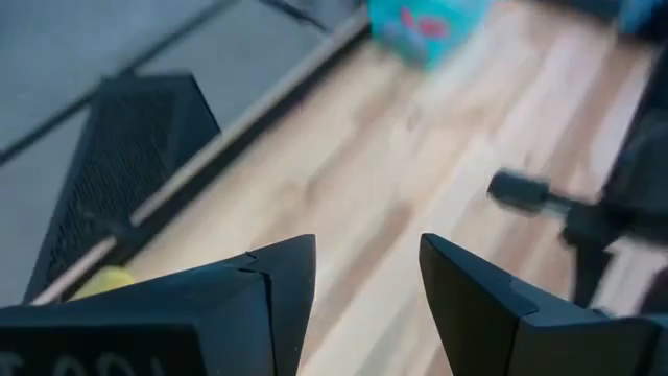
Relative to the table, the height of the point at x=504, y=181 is sixteen centimetres.
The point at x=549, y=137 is zero centimetres above the table.
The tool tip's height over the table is twenty-seven centimetres.
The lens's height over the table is thirty-eight centimetres.
